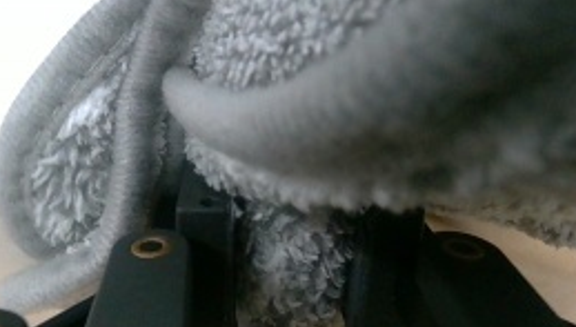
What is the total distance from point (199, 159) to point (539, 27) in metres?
0.052

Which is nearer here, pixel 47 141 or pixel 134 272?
pixel 134 272

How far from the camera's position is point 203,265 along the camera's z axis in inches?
2.99

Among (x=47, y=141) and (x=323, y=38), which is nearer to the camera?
(x=323, y=38)

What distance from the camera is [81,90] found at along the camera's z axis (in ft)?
0.287

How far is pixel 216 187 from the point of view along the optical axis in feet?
0.263

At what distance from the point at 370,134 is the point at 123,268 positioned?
1.50 inches

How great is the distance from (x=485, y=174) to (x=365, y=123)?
1.9 cm

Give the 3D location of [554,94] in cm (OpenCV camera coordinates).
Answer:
(3.3, -0.9, 6.4)

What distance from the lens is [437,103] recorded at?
0.207ft

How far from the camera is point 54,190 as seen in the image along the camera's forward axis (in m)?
0.094

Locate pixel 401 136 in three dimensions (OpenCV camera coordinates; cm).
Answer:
(1.5, -0.4, 6.7)

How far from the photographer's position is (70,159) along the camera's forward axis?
0.297 feet

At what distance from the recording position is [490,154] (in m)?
0.069

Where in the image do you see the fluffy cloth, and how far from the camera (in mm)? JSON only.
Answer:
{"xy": [292, 294], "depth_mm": 80}

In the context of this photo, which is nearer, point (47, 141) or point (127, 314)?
point (127, 314)

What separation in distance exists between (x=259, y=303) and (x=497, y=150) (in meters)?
0.043

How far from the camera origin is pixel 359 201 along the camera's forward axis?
7.5cm
